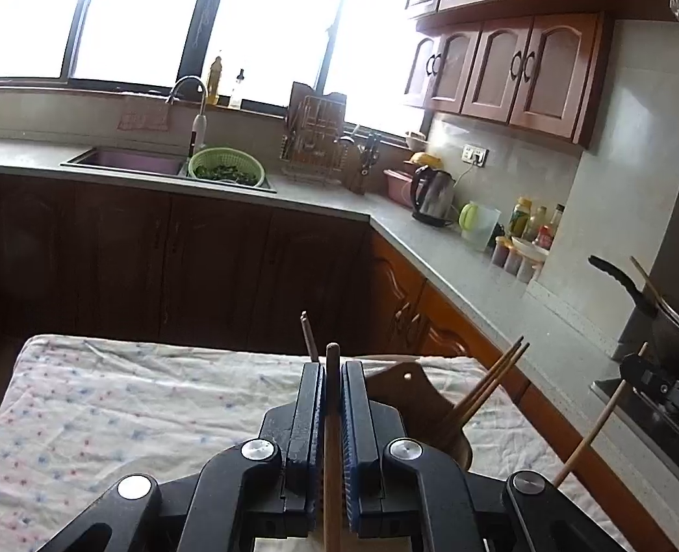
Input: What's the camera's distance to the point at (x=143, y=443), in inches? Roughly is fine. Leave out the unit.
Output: 15
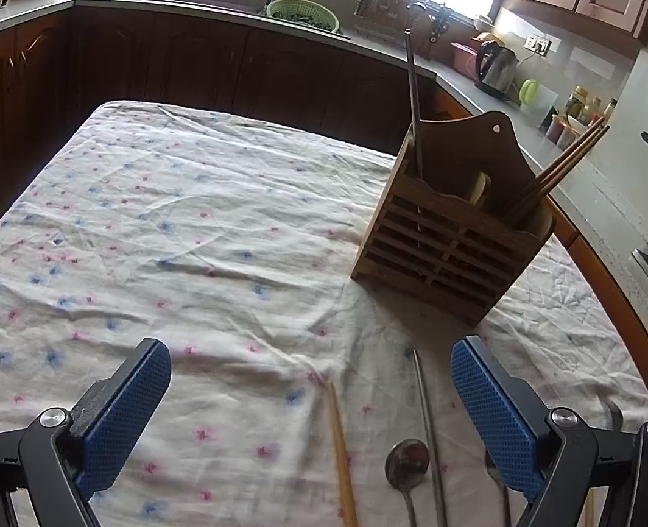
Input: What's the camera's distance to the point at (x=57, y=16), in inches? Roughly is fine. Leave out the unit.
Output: 34
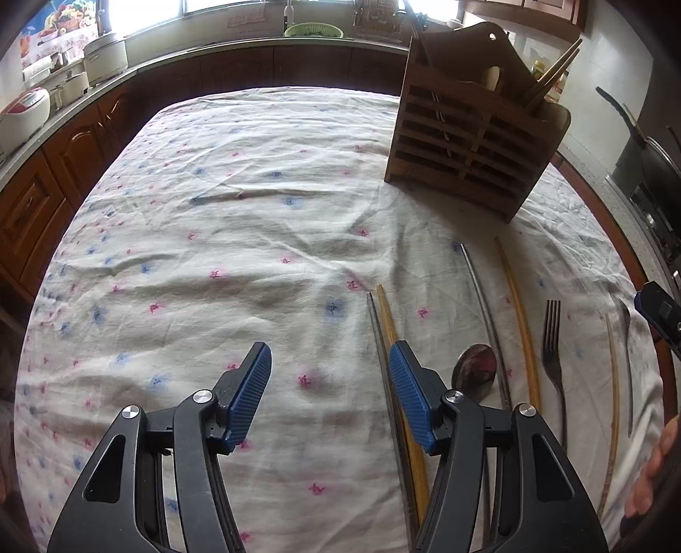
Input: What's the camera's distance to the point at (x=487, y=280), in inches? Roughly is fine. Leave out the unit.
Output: 7
